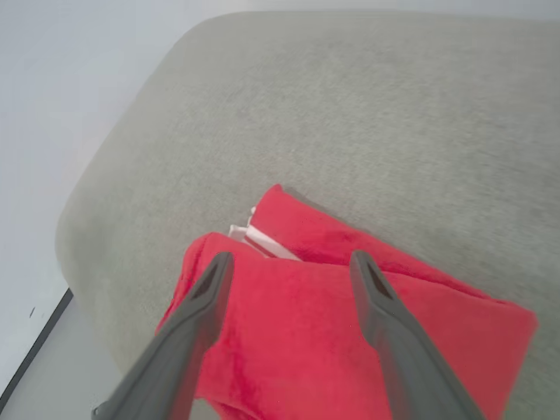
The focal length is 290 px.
Is the surface at (112,290) nearer the camera than the surface at (540,160) is? True or false?
False

What distance is the surface at (219,279) from the camera at in centimeters? Tell me briefly.
Maybe 9.1 cm.

how far apart the surface at (219,279) and the surface at (189,164)
Report lengths in centimeters. Tell me briefly.
28.0 cm

If I'm looking through this camera, how far away is the surface at (336,18) in centimeters? Tell me briefly.
The surface at (336,18) sits about 35.4 cm away.

